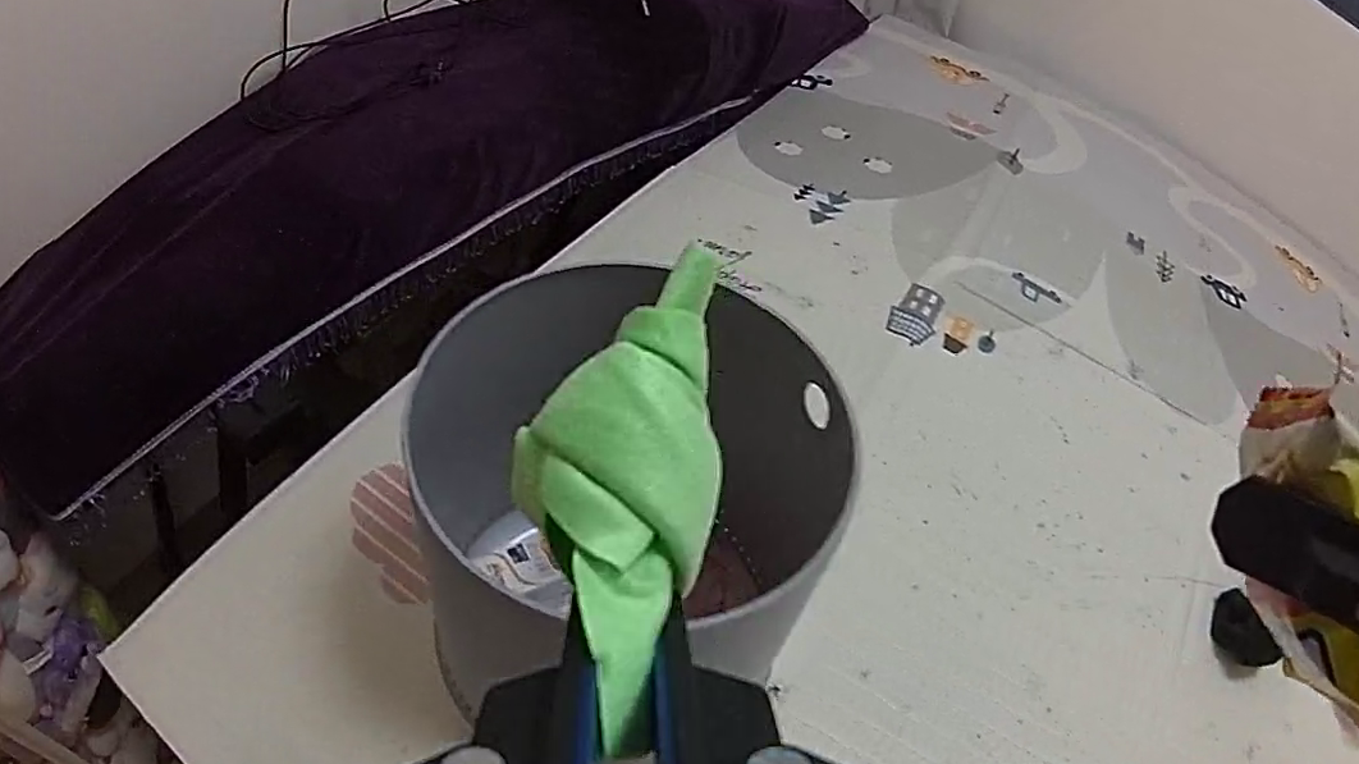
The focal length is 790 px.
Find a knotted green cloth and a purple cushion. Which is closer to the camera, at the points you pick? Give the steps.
Knotted green cloth: at (628, 474), depth ~ 10.6 cm
Purple cushion: at (393, 206), depth ~ 72.3 cm
Depths: 10.6 < 72.3
Closer to the camera: knotted green cloth
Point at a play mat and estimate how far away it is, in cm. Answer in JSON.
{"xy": [1069, 411], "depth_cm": 76.4}
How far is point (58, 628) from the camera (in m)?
0.656
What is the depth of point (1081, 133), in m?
1.218
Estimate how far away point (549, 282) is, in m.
0.426
